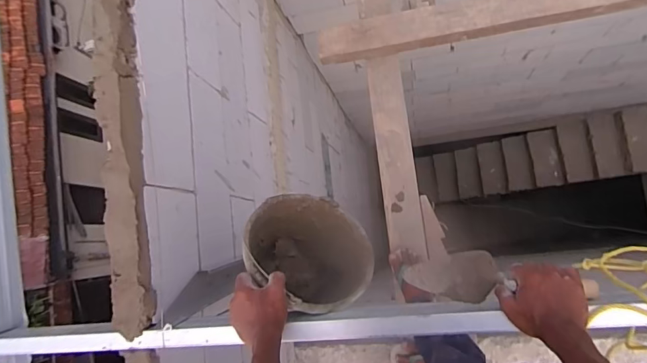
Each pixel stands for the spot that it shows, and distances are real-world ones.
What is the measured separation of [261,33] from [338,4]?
1.705 feet

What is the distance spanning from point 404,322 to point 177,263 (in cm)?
46.3

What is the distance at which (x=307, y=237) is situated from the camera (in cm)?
93.0

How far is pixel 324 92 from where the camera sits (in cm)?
279.6

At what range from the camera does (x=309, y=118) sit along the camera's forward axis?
7.622 feet

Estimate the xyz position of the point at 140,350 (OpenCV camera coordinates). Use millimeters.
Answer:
(-331, 307, 770)

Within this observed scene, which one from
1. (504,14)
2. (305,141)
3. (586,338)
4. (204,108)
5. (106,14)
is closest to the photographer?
(586,338)

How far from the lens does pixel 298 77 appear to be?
218.8 cm

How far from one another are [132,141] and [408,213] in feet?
2.968

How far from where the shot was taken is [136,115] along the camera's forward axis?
81.5cm

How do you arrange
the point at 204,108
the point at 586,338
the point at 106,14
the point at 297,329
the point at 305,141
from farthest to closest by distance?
1. the point at 305,141
2. the point at 204,108
3. the point at 106,14
4. the point at 297,329
5. the point at 586,338

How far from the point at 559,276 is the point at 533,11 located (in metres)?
1.061

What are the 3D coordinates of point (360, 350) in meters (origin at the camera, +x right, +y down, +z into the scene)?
(0.125, 0.575, 1.451)

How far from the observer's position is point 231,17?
1345mm

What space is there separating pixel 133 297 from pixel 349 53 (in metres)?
1.020

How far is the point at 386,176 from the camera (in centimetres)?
143.3

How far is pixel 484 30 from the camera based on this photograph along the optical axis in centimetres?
140.5

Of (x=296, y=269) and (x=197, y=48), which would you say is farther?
(x=197, y=48)

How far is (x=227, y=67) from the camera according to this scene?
127.2 cm

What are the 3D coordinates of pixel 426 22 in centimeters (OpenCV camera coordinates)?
(34.0, -52.4, 140.5)

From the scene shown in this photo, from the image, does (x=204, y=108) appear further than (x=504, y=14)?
No

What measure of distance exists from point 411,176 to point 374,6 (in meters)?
0.681

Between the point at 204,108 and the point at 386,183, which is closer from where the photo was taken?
the point at 204,108
